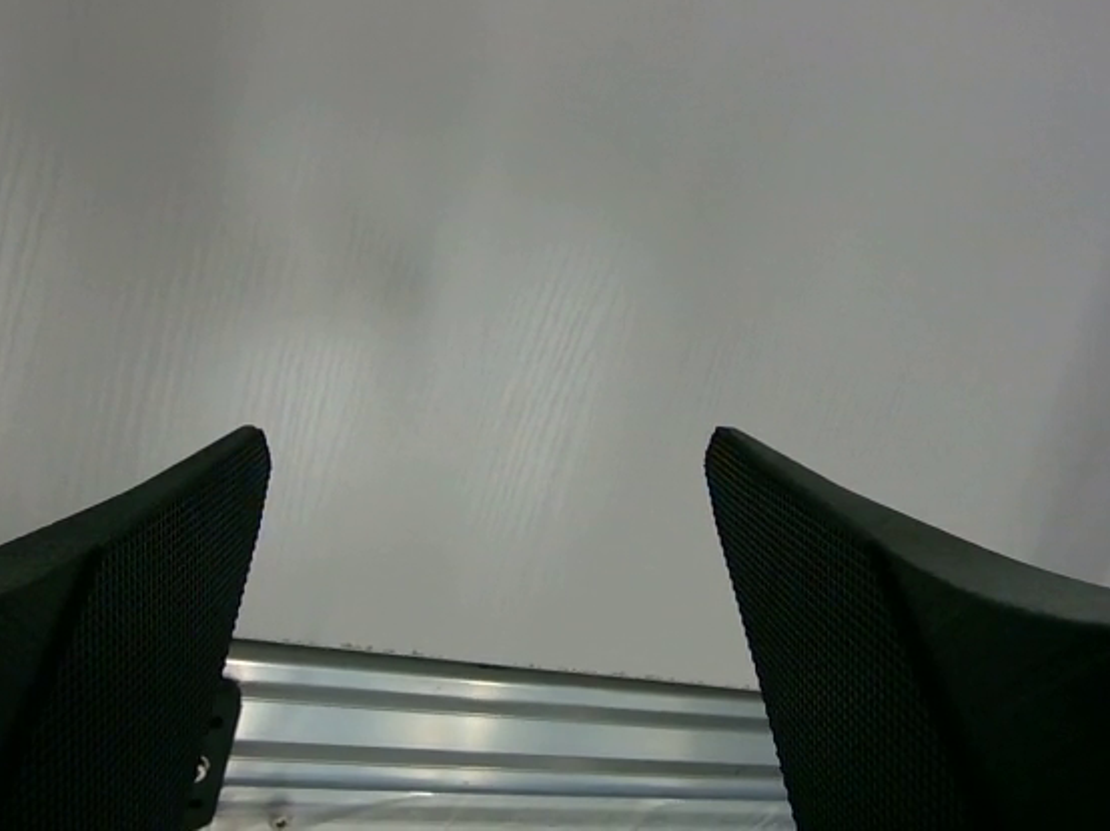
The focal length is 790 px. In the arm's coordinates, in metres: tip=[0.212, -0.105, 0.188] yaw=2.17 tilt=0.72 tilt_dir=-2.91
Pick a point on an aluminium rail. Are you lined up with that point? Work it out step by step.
Aluminium rail: pixel (501, 731)
Spot straight below the gripper: (356, 310)
Error right in the image ≈ 0.063 m
Error up in the image ≈ -0.213 m
Image right, in the arm's axes = (cos(yaw), sin(yaw)) = (cos(2.17), sin(2.17)) = (-0.564, 0.826)
Image up, in the arm's axes = (-sin(yaw), cos(yaw)) = (-0.826, -0.564)
Move = error right * image right + error up * image up = 0.063 * (-0.564, 0.826) + (-0.213) * (-0.826, -0.564) = (0.140, 0.172) m
Goal = tip + move = (0.212, -0.105) + (0.140, 0.172) = (0.352, 0.067) m
Length of the move = sqrt(0.140^2 + 0.172^2) = 0.222 m
Lined up (within 0.02 m)? 0.222 >= 0.02, so no
